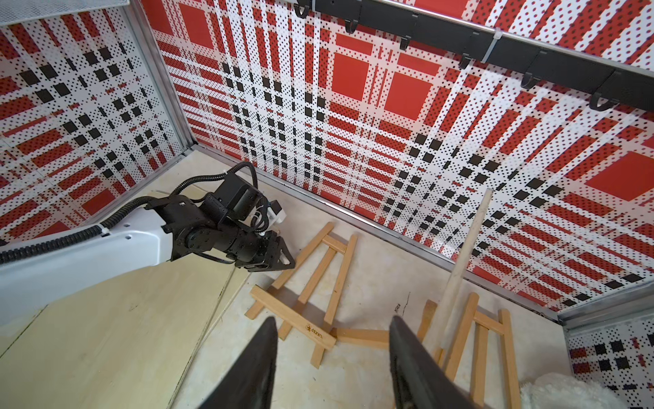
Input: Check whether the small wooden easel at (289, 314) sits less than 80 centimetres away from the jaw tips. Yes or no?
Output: yes
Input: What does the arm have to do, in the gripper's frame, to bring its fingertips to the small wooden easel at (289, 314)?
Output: 7.9 centimetres to the left, 29.4 centimetres down and 24.3 centimetres forward
